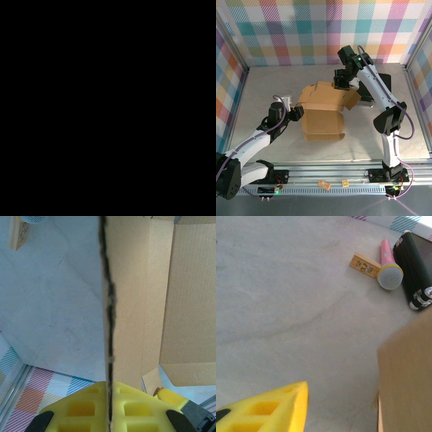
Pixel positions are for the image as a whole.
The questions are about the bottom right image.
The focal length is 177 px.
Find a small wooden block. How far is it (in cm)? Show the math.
Position in the image: (365, 264)
Edge pixels: (352, 258), (378, 272)
Size in the image = sqrt((378 - 352)^2 + (272 - 258)^2) = 30 px
True size: about 6.0 cm
Distance = focal length * true size / size in the image = 177 * 6.0 / 30 = 35.4 cm
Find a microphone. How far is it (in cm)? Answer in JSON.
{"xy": [389, 273], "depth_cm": 35.2}
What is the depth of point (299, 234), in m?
0.35
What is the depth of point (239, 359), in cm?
20.0
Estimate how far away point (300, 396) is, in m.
0.08
